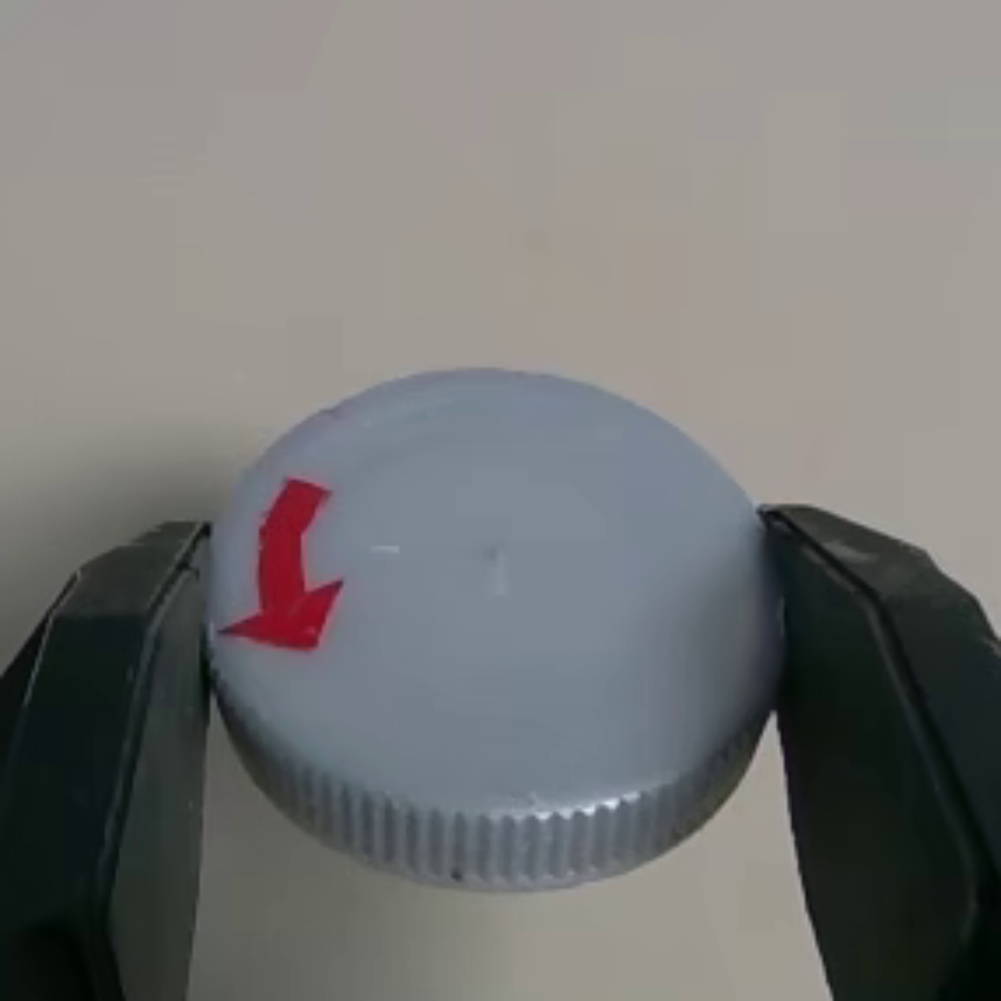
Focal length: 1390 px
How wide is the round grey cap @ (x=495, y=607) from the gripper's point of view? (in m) Something like 0.047 meters.
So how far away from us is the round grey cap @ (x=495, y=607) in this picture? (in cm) It's 11.3 centimeters away.
